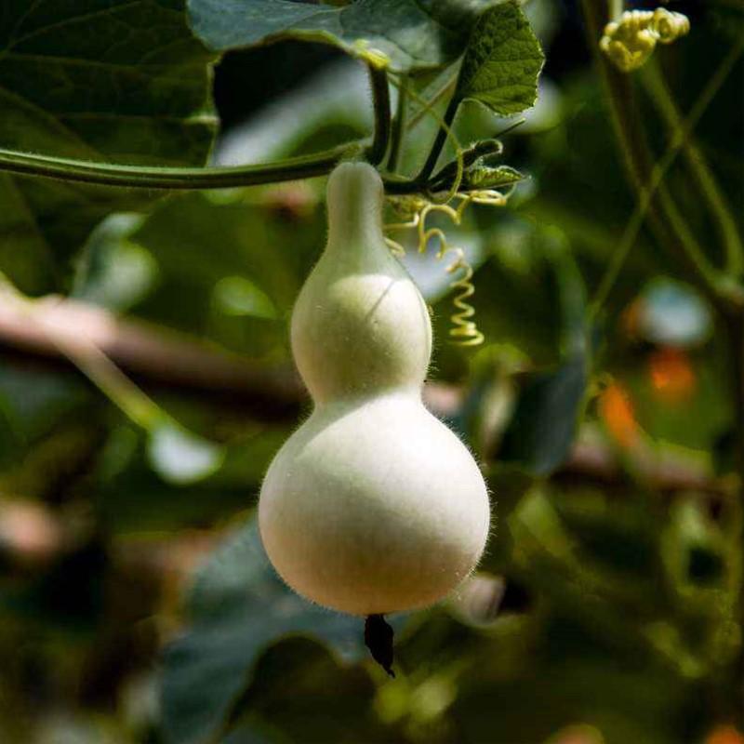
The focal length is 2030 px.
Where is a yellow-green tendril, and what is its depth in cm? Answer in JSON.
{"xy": [424, 234], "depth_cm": 59.2}
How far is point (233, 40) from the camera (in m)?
0.489
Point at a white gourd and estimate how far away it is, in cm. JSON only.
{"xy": [366, 434], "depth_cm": 47.7}
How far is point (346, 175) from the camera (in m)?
0.519
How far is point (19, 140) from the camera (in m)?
0.655
